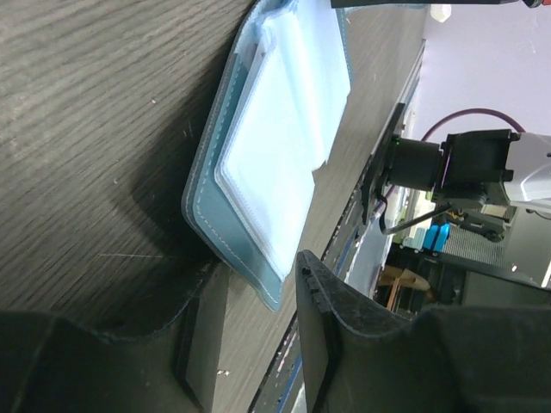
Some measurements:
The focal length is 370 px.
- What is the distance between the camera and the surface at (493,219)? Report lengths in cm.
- It's about 145.4 cm away.
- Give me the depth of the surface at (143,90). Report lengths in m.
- I'd say 0.094 m.
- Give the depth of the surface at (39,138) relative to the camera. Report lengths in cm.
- Roughly 7.2 cm from the viewpoint.
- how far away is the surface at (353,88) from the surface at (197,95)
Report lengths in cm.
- About 19.8 cm apart.
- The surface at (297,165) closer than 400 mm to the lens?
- yep
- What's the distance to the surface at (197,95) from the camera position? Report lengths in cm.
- Roughly 11.5 cm from the viewpoint.
